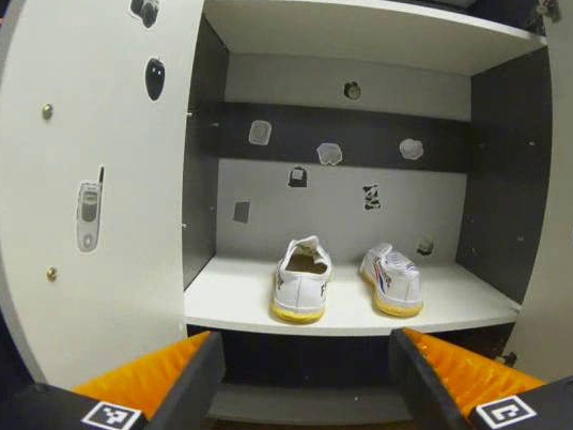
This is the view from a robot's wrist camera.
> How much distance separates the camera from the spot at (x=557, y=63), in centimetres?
Looks like 30.1 cm.
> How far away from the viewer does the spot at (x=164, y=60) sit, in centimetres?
Estimated at 27.3 cm.
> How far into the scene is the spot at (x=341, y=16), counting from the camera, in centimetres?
About 41.3 cm.
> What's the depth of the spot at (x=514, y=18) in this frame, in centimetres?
The depth is 38.2 cm.
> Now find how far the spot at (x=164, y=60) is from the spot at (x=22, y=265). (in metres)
About 0.238 m.
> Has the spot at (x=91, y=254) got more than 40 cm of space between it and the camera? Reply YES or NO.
NO
